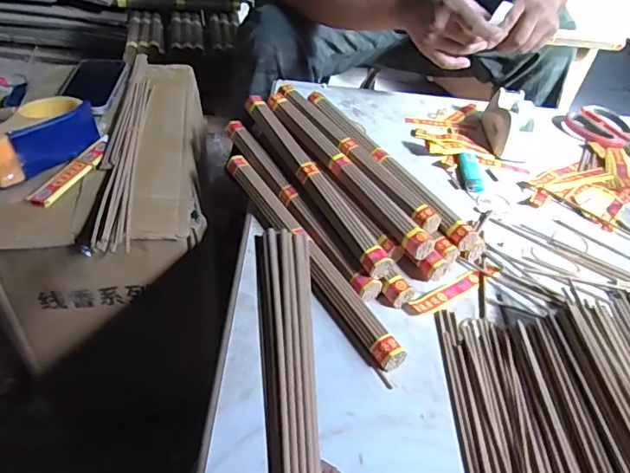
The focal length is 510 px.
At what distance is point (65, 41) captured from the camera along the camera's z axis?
156.9cm

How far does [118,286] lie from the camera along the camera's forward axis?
0.644 meters

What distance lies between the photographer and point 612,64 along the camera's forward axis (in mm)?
2088

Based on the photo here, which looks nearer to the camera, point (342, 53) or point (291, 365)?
point (291, 365)

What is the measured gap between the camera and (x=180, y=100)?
2.608 feet

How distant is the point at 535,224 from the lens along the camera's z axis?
61.2cm

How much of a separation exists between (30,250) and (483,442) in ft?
1.689

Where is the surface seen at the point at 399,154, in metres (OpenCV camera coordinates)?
(0.115, -0.111, 0.692)

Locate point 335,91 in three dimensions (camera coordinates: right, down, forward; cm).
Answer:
(3.2, -22.8, 79.9)

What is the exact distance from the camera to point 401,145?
70.7 cm

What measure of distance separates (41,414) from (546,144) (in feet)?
2.916

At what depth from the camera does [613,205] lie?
2.113ft

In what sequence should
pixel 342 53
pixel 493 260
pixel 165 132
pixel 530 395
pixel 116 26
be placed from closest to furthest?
pixel 530 395 < pixel 493 260 < pixel 165 132 < pixel 342 53 < pixel 116 26

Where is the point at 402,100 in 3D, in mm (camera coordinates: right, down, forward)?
(138, -214, 801)

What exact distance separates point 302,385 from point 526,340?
0.284 metres

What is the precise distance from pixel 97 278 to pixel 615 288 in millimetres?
594

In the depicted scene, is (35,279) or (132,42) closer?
(35,279)

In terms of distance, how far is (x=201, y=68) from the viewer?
1.240m

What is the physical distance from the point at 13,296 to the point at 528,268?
60.7 cm

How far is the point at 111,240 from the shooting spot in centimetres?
55.4

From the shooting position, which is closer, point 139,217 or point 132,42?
point 139,217

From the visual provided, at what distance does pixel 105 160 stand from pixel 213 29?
79.2 centimetres

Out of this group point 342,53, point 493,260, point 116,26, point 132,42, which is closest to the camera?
point 493,260
